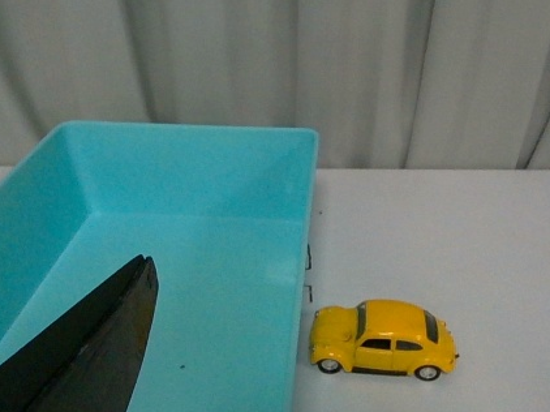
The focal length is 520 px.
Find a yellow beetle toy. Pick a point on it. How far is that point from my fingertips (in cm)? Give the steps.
Where the fingertips would meet: at (355, 260), depth ~ 10.2 cm
Yellow beetle toy: at (385, 337), depth ~ 35.9 cm
Ahead = object depth - fingertip depth = 35.9 - 10.2 = 25.7 cm
Right of the fingertips ~ 4.3 cm
Down from the fingertips ~ 10.7 cm
Straight-line distance = sqrt(ahead**2 + right**2 + down**2) = sqrt(25.7**2 + 4.3**2 + 10.7**2) = 28.2 cm
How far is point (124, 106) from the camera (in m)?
0.545
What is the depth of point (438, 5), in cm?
49.6
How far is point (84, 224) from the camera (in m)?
0.503
